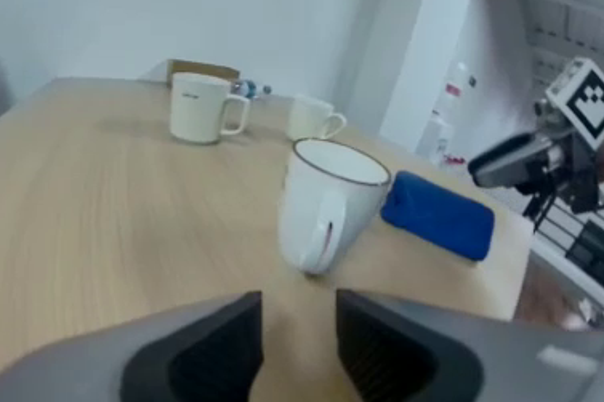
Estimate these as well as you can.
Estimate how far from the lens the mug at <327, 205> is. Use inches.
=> About 6.0 inches.
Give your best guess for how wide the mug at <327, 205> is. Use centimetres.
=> About 6.5 centimetres.
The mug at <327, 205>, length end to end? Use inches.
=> About 4.3 inches.
